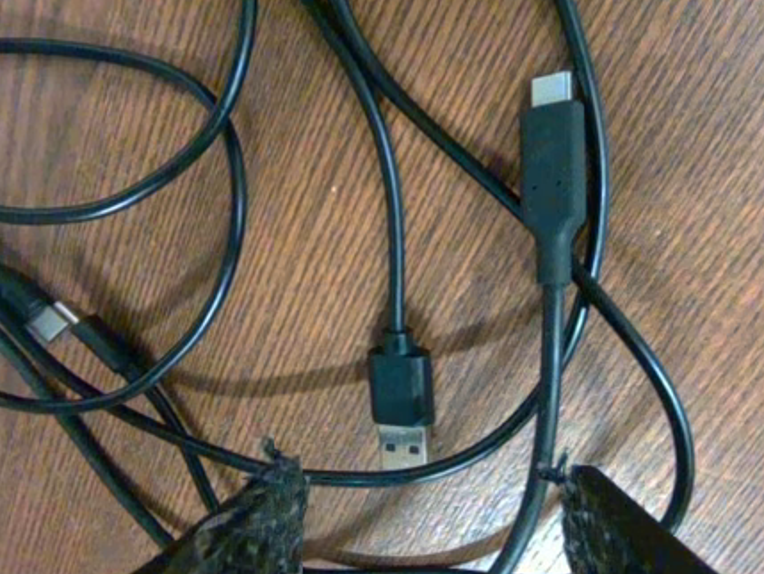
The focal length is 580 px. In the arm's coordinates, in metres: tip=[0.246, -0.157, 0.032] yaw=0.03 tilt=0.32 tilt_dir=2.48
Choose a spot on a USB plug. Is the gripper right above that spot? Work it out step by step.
USB plug: pixel (401, 403)
Going straight down, the gripper lands at: (485, 392)
Gap right in the image ≈ -0.018 m
Gap up in the image ≈ -0.001 m
Image right, in the arm's axes = (cos(yaw), sin(yaw)) = (cos(0.03), sin(0.03)) = (1.000, 0.030)
Image up, in the arm's axes = (-sin(yaw), cos(yaw)) = (-0.030, 1.000)
Move = gap right · image right + gap up · image up = -0.018 · (1.000, 0.030) + (-0.001) · (-0.030, 1.000) = (-0.018, -0.002) m
Goal = tip + move = (0.246, -0.157) + (-0.018, -0.002) = (0.228, -0.159) m
Length of the move = √((-0.018)² + (-0.002)²) = 0.018 m
Lined up (within 0.02 m)? 0.018 < 0.02, so yes
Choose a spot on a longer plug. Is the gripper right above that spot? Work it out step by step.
Longer plug: pixel (552, 145)
Going straight down, the gripper lands at: (485, 392)
Gap right in the image ≈ 0.013 m
Gap up in the image ≈ 0.056 m
Image right, in the arm's axes = (cos(yaw), sin(yaw)) = (cos(0.03), sin(0.03)) = (1.000, 0.030)
Image up, in the arm's axes = (-sin(yaw), cos(yaw)) = (-0.030, 1.000)
Move = gap right · image right + gap up · image up = 0.013 · (1.000, 0.030) + 0.056 · (-0.030, 1.000) = (0.011, 0.056) m
Goal = tip + move = (0.246, -0.157) + (0.011, 0.056) = (0.257, -0.101) m
Length of the move = √(0.011² + 0.056²) = 0.057 m
Lined up (within 0.02 m)? 0.057 ≥ 0.02, so no
